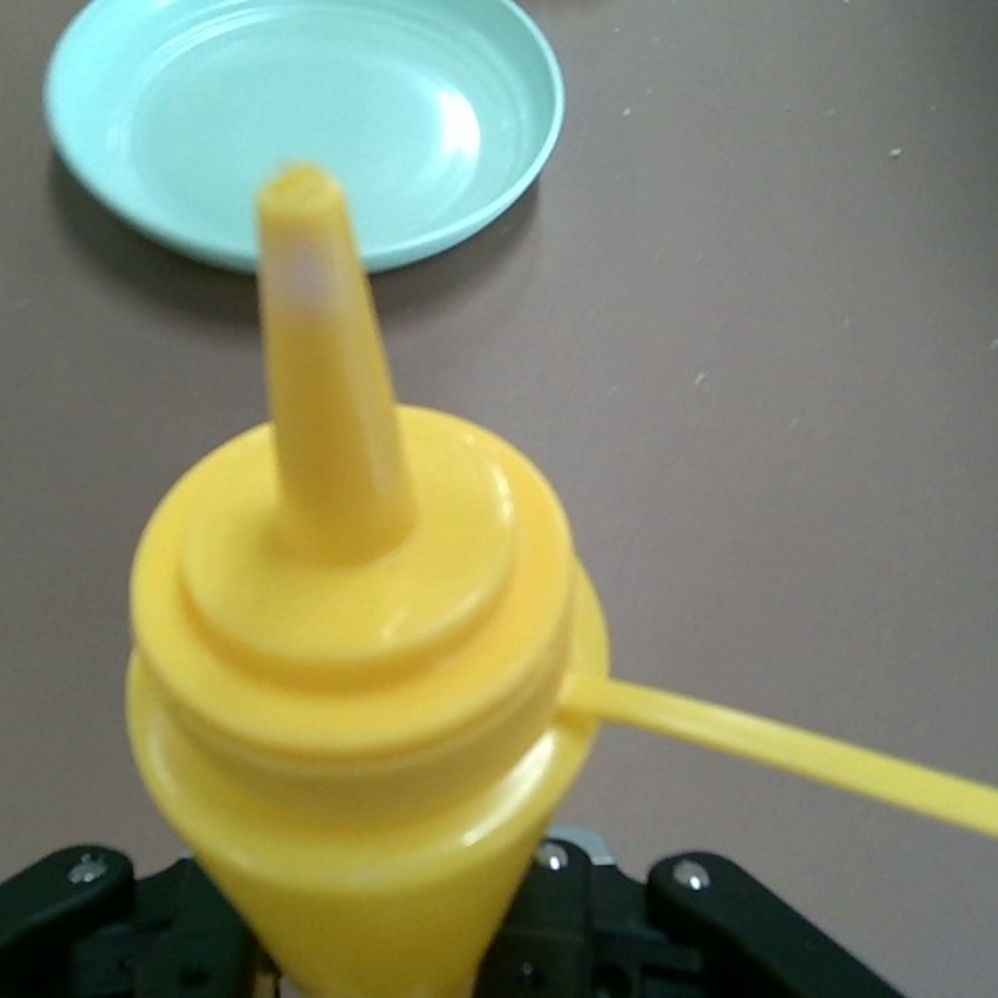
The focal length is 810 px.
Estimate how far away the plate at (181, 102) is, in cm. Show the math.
Real size ≈ 18.5 cm
Edges: (53, 136), (556, 136)
Size in the image = 556 − 53 = 503 px
Distance = focal length × real size / size in the image = 810 × 18.5 / 503 = 29.8 cm
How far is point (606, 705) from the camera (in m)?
0.092
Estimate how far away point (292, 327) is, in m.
0.062
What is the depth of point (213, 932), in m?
0.094
